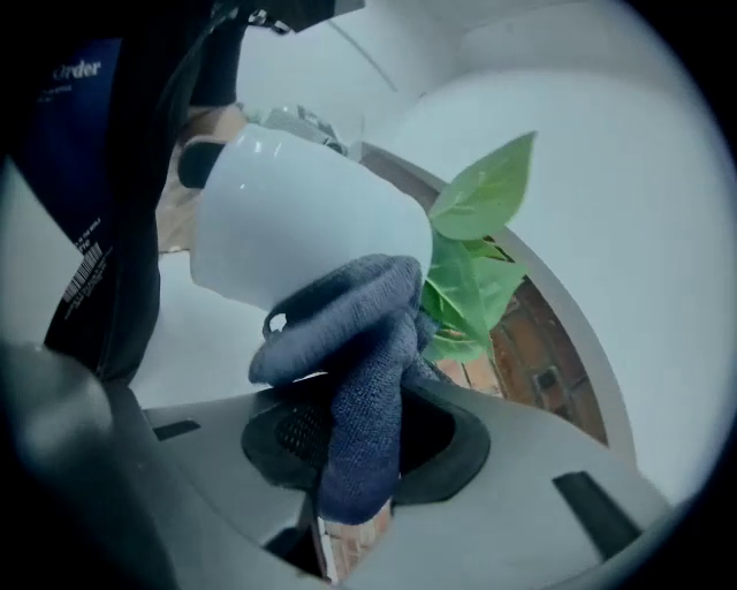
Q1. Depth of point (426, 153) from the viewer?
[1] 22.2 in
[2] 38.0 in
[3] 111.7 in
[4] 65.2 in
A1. [1] 22.2 in

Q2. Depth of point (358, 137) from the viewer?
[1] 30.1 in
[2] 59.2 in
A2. [2] 59.2 in

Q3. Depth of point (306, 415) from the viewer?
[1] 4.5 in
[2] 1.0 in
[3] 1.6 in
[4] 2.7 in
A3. [4] 2.7 in

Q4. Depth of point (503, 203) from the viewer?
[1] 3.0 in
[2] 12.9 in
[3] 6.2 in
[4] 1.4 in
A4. [1] 3.0 in

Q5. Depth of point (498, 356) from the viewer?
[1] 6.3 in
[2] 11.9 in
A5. [2] 11.9 in

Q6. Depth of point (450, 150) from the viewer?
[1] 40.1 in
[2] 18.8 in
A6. [2] 18.8 in

